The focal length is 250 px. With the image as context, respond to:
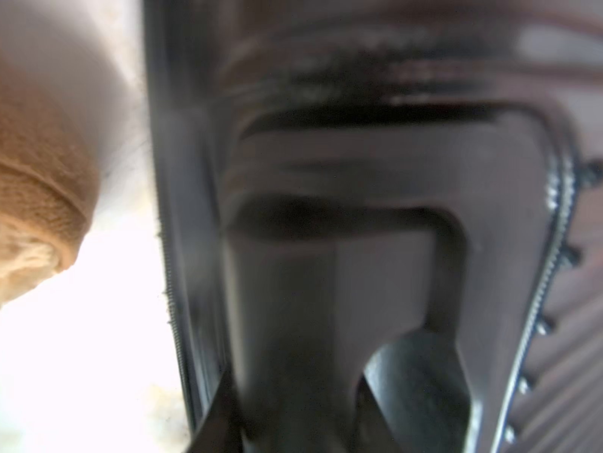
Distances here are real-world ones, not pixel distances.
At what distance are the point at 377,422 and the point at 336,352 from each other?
17 millimetres

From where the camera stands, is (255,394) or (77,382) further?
(77,382)

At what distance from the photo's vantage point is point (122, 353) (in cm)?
20.3

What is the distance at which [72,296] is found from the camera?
172mm

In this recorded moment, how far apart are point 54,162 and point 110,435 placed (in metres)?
0.243

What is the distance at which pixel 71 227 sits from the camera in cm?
10.7

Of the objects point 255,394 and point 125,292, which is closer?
point 255,394

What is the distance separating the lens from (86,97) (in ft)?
0.470

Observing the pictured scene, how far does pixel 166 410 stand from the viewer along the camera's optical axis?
243mm

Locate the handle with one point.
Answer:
(291, 340)

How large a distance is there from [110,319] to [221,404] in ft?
0.577

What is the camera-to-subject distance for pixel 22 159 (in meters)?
0.086

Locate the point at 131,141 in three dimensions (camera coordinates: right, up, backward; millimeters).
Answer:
(-112, 52, -162)

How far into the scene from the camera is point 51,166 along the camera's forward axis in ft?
0.312

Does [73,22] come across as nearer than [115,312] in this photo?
Yes

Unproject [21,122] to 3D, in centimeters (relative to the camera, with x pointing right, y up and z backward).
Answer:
(-10.1, 3.5, -8.7)

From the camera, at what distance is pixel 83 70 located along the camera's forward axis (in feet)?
0.455
